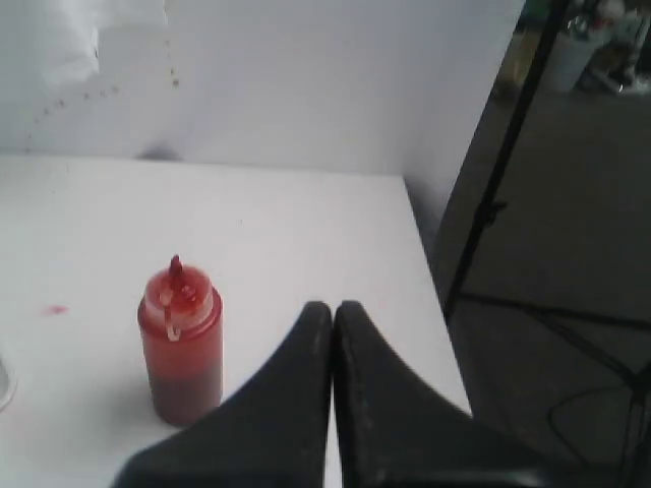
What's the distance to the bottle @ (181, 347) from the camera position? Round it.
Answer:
0.42 metres.
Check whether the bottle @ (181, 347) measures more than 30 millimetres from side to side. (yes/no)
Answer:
Yes.
